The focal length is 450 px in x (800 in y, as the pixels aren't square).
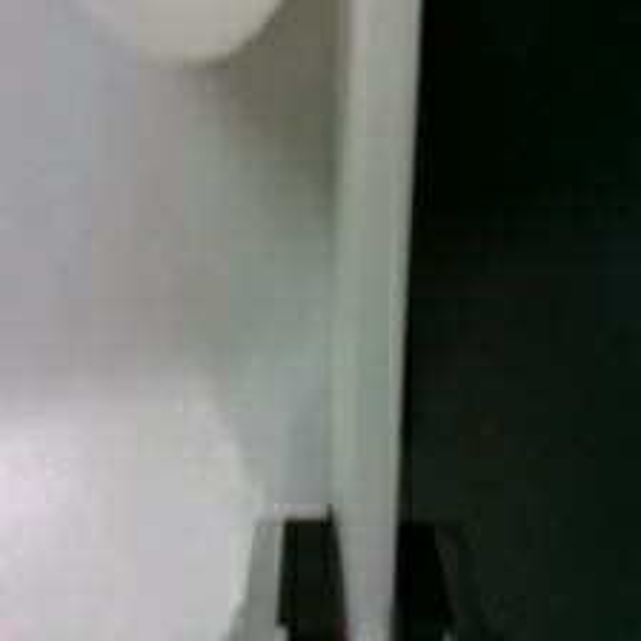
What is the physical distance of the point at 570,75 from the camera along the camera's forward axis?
0.085m

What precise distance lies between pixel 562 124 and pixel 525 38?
12mm

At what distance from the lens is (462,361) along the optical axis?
0.310 ft

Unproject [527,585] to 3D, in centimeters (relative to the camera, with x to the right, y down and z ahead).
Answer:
(4.9, 3.6, 10.9)

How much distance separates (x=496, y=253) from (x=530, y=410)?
0.076 ft

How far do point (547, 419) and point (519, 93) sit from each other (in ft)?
0.136

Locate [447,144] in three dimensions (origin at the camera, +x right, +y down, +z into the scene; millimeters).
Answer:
(24, -19, 87)

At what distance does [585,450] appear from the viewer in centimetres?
10.3

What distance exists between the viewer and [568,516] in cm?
10.6

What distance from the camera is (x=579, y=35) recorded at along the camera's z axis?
0.084 m

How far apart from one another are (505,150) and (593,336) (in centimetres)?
3.2

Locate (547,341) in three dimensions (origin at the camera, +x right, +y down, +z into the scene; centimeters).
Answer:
(4.7, 0.3, 9.6)

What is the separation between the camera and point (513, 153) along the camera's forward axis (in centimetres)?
8.7

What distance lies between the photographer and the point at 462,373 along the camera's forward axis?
9.5cm

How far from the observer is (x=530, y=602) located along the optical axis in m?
0.110

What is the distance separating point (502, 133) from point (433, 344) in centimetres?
2.7

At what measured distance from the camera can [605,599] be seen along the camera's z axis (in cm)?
11.3
